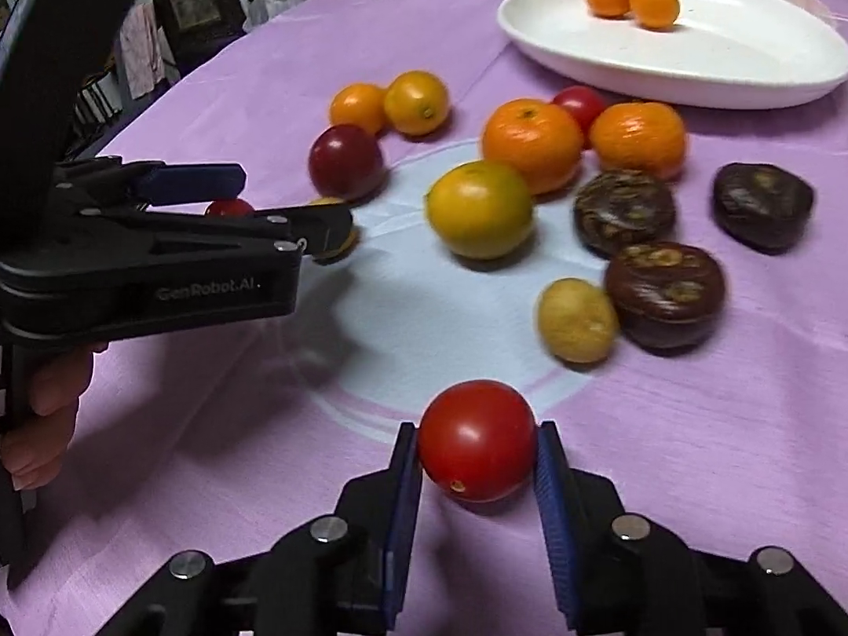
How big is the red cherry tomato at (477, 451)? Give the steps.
Real size ≈ 2.9 cm
Edges: (477, 380), (477, 504)
Apparent size = 504 − 380 = 124 px
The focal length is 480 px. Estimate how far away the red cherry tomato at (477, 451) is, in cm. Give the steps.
Distance from the camera = focal length × real size ÷ apparent size = 480 × 2.9 ÷ 124 = 11.2 cm
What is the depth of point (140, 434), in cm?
16.3
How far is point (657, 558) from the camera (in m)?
0.065
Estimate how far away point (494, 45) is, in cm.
31.9
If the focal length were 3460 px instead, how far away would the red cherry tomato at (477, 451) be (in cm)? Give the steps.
Distance from the camera = focal length × real size ÷ apparent size = 3460 × 2.9 ÷ 124 = 80.9 cm
